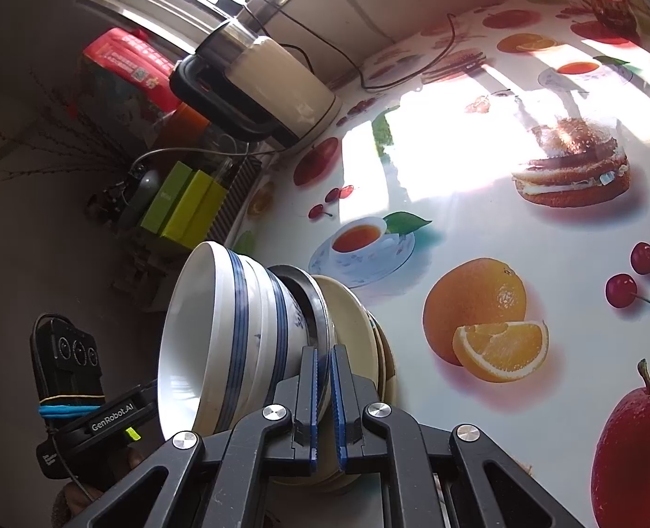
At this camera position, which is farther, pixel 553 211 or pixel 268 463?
pixel 553 211

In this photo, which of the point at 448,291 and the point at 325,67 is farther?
the point at 325,67

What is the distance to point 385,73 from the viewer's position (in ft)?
1.232

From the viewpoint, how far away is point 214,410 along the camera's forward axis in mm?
91

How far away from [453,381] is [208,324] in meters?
0.151

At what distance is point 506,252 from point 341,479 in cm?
16.5

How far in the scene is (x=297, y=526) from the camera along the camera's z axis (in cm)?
14.4

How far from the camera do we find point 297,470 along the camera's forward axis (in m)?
0.061

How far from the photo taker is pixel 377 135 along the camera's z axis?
0.302 m

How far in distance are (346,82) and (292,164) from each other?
0.215 meters

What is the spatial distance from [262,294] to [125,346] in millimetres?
1074

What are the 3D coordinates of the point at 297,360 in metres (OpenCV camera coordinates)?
(-0.012, 0.043, 0.122)

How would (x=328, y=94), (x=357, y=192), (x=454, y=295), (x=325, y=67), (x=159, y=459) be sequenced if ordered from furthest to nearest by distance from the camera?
(x=325, y=67), (x=328, y=94), (x=357, y=192), (x=454, y=295), (x=159, y=459)

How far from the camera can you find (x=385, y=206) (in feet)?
0.789

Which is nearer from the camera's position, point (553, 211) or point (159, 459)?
point (159, 459)

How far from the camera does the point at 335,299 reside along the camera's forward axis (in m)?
0.174

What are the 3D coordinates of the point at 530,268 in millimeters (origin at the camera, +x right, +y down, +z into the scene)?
(116, 1, 132)

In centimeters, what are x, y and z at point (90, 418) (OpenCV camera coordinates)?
(-14.0, 9.0, 11.0)

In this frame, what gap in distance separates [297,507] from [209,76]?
496 mm

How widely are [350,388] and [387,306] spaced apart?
0.110 metres

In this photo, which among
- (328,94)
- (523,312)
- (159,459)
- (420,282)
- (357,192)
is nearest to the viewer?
(159,459)

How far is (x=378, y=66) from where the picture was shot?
0.409 meters

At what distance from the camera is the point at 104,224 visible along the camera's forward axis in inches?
33.80
